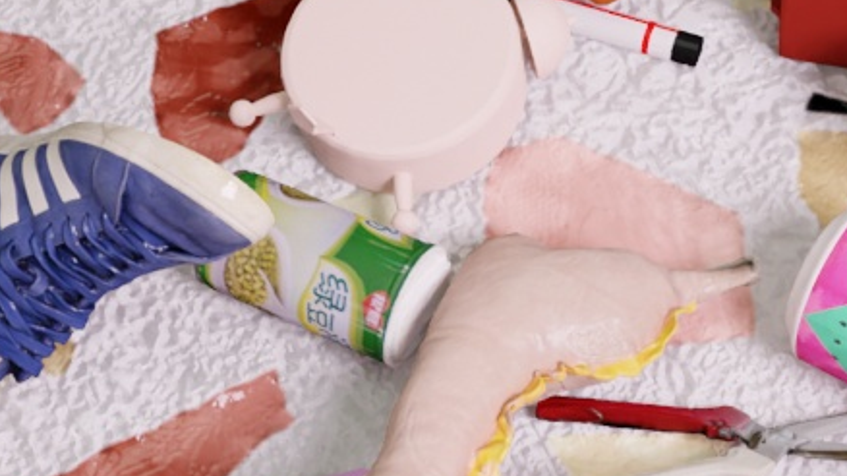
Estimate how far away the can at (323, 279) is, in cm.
92.5
